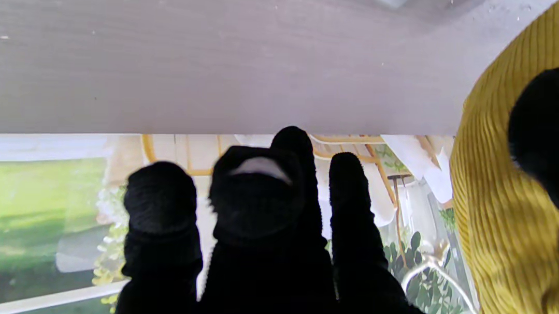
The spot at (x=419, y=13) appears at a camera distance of 8.9 inches.
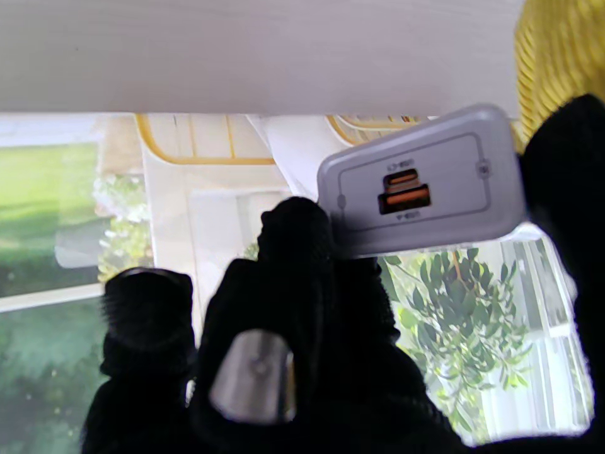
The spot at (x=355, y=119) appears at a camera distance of 22.6 inches.
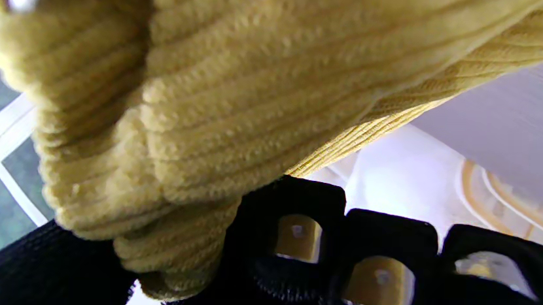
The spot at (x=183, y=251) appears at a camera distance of 2.6 inches.
